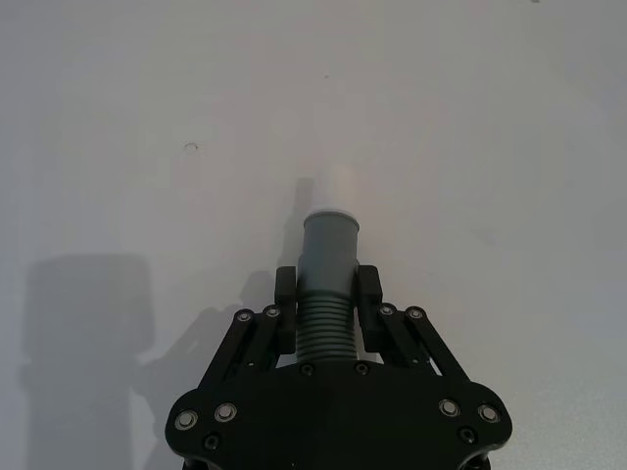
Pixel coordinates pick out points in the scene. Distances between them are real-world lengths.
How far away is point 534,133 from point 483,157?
32 mm

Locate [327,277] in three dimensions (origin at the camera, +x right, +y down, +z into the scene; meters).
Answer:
(0.006, 0.017, 0.159)

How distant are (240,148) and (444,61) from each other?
0.442ft

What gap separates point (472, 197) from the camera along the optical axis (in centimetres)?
19.8

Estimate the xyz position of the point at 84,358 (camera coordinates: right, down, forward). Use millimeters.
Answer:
(-105, 57, 176)

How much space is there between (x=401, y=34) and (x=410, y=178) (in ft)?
0.350

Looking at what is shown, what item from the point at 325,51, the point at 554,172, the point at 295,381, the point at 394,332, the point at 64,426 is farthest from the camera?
the point at 325,51

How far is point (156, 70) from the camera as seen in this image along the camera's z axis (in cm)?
24.4

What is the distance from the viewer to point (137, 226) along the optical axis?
0.202 m

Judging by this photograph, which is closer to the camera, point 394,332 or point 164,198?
point 394,332

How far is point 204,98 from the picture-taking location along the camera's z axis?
0.234 metres

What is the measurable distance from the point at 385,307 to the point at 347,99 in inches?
5.29

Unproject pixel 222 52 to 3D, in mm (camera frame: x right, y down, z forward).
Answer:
(-58, -119, 248)

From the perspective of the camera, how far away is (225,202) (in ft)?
0.675

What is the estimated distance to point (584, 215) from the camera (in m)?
0.189

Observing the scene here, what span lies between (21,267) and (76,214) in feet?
0.121

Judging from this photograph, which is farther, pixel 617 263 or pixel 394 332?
pixel 617 263

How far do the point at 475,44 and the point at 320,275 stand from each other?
18.4 centimetres

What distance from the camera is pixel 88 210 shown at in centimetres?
20.7

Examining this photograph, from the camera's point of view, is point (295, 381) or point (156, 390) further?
point (156, 390)

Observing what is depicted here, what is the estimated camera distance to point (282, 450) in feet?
0.295

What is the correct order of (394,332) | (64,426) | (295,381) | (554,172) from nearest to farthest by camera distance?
1. (295,381)
2. (394,332)
3. (64,426)
4. (554,172)

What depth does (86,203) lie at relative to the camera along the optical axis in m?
0.208
